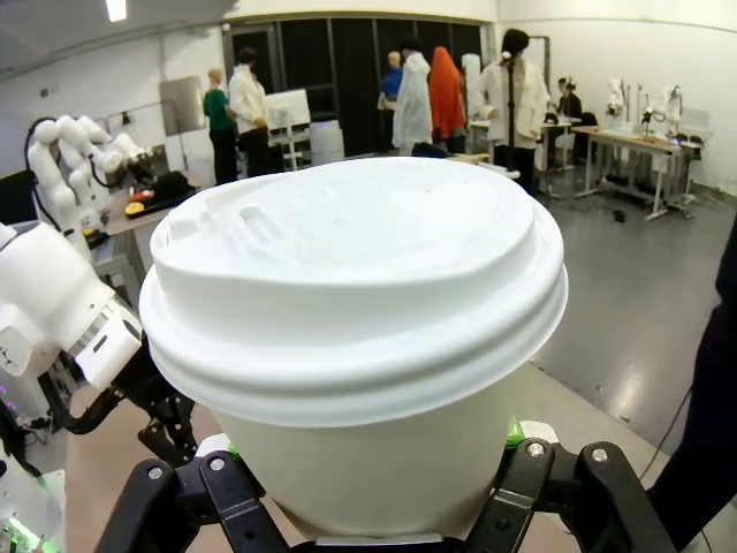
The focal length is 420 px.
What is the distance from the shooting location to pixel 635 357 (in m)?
1.94

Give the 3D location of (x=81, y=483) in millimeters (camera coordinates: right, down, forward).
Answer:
(-457, 313, 502)

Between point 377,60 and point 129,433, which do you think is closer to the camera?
point 129,433

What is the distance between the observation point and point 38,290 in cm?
31.4

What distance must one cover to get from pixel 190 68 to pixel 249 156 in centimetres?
263.9

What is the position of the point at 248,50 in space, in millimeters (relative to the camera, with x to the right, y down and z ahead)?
(-1216, -2385, 3661)

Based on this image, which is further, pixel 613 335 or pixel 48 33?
pixel 48 33

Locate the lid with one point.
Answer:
(351, 248)

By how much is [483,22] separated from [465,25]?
336 millimetres

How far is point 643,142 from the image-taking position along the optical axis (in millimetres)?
3438

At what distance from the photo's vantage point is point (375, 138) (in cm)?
690.5

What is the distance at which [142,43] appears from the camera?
15.171ft

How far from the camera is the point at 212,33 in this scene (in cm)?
510.1

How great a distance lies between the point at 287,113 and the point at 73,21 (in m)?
3.43

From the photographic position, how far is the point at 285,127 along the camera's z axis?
15.914ft

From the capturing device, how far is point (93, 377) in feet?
1.05

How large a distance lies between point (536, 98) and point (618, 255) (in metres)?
1.43

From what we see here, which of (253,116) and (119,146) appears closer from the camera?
(119,146)
